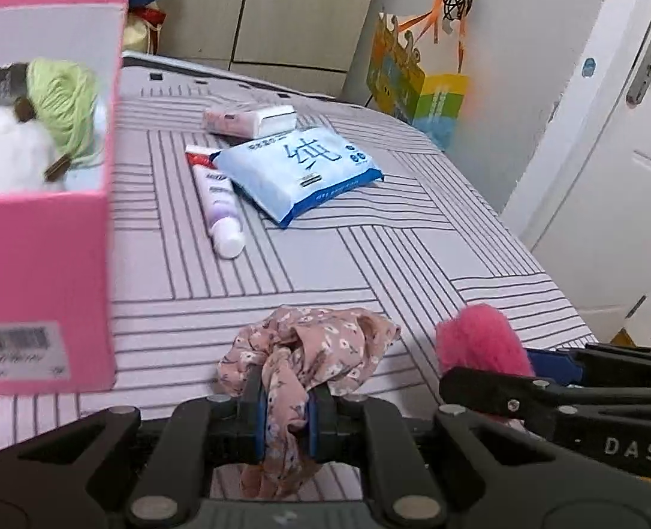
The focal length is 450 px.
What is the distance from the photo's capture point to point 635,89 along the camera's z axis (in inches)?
25.19

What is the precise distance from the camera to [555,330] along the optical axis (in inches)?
13.00

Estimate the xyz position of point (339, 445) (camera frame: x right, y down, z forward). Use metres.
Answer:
(0.004, 0.042, 0.098)

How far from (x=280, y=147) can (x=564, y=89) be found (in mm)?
554

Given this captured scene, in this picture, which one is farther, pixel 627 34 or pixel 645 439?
pixel 627 34

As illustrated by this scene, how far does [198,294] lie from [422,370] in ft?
0.446

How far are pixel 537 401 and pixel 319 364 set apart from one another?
3.45 inches

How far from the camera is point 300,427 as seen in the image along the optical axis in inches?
4.69

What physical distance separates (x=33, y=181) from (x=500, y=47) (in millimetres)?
817

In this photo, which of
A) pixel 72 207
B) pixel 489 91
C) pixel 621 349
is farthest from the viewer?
pixel 489 91

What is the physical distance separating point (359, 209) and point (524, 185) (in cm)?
52.2

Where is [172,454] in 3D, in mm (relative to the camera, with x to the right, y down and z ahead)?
(-27, 35, 73)

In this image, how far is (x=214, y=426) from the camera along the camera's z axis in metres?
0.096

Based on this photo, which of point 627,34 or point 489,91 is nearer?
point 627,34

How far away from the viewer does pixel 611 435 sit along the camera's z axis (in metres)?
0.122

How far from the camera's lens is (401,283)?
12.10 inches

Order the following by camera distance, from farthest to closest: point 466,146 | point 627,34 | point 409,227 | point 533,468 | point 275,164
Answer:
point 466,146 > point 627,34 > point 409,227 > point 275,164 > point 533,468

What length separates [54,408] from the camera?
16.3 centimetres

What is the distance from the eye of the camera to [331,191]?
0.342 metres

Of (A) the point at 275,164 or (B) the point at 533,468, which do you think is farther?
(A) the point at 275,164

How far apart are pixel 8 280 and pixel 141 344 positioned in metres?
0.099

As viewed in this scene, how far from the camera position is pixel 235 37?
0.976m

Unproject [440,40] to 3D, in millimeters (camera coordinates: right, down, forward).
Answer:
(233, -436, 781)
